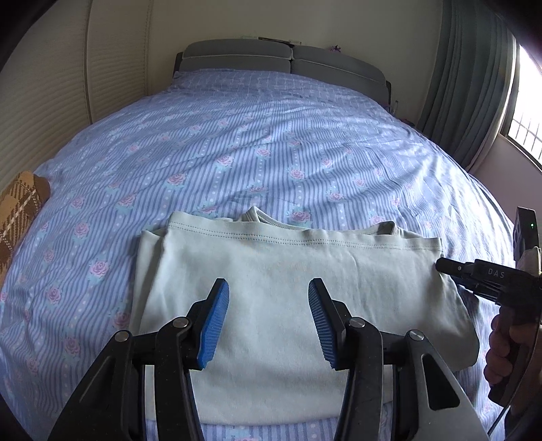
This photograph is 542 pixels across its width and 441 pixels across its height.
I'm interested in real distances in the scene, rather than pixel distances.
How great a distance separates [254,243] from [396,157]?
416mm

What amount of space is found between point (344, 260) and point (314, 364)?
0.103 metres

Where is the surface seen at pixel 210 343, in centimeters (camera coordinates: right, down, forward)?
(-2.4, 4.7, 7.6)

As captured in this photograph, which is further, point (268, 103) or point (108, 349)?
point (268, 103)

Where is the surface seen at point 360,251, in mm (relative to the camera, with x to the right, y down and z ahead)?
(98, 22, 205)

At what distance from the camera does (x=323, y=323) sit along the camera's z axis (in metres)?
0.083

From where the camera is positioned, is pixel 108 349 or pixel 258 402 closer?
pixel 108 349

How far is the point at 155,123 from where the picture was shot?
15.85 inches

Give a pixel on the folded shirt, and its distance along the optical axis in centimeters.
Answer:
[288,271], 17.8 centimeters

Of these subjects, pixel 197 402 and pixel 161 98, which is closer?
pixel 197 402

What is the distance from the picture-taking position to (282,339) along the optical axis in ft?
0.462

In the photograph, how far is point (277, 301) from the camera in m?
0.161

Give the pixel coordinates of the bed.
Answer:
(254, 142)

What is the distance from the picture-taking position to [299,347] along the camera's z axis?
0.138 meters

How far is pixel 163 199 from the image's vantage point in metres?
0.214

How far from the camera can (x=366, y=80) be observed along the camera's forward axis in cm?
127.5

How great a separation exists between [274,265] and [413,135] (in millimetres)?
1167

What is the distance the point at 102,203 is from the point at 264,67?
1.583 metres

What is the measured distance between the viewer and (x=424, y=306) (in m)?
0.160
